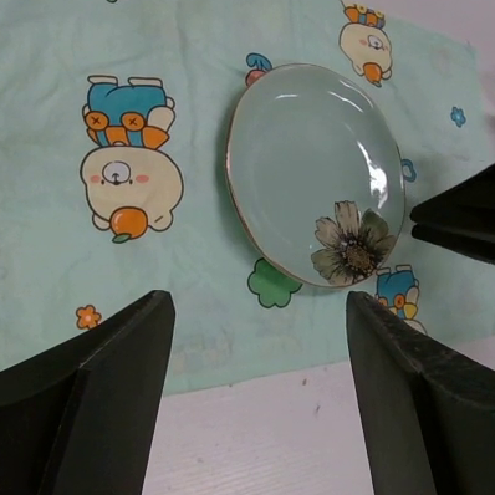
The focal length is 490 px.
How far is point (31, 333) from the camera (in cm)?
29.6
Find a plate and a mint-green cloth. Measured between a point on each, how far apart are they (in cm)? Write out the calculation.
Plate: at (312, 153), depth: about 43.6 cm
Mint-green cloth: at (41, 16), depth: about 32.1 cm
Gap in the image plane: about 20.2 cm
Depth gap = 43.6 - 32.1 = 11.5 cm
Distance = sqrt(gap in the image plane^2 + depth gap^2) = sqrt(20.2^2 + 11.5^2) = 23.2 cm
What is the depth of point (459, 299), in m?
0.538
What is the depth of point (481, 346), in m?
0.551
